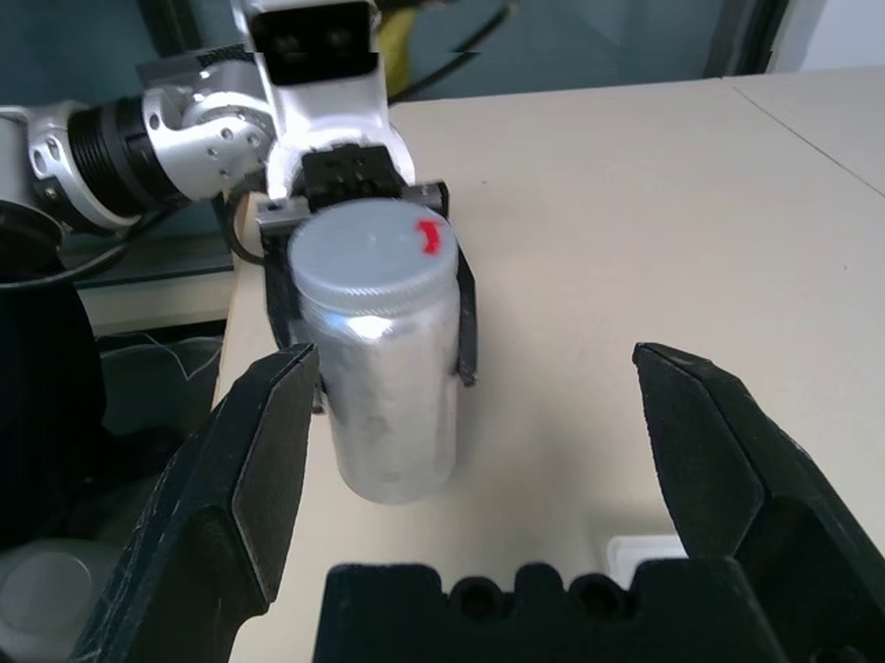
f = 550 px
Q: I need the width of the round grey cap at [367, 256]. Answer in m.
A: I'd estimate 0.050 meters.
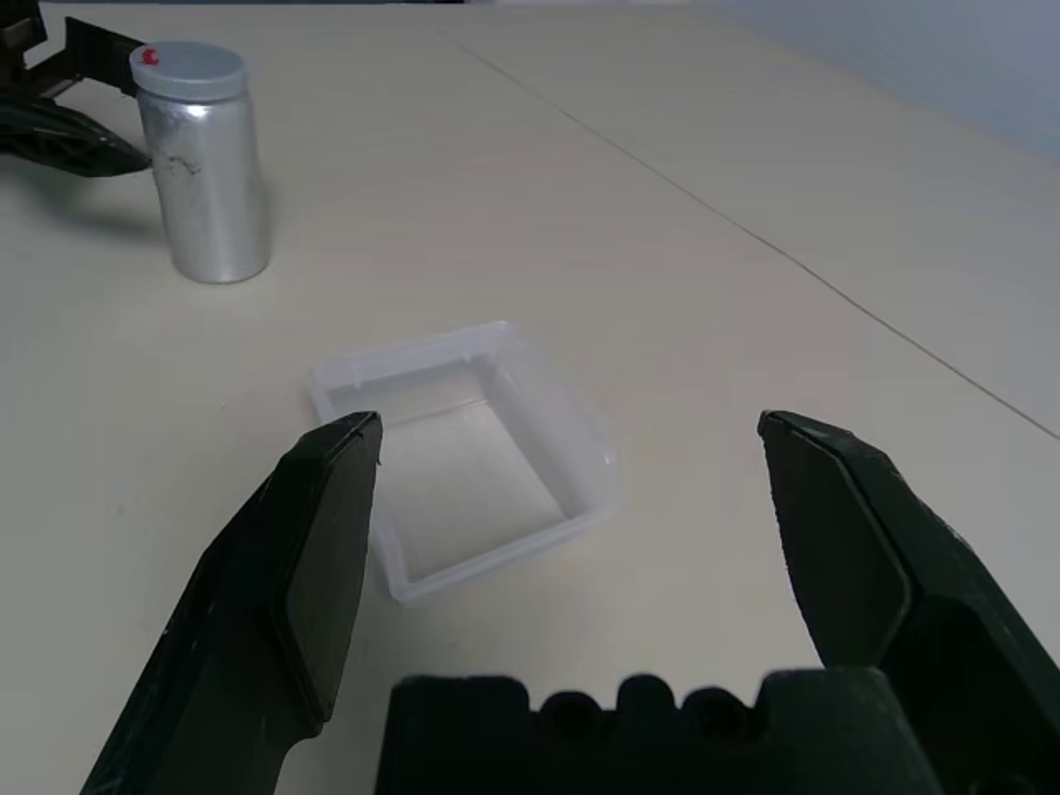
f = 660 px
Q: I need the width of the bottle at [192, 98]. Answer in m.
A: I'd estimate 0.053 meters.
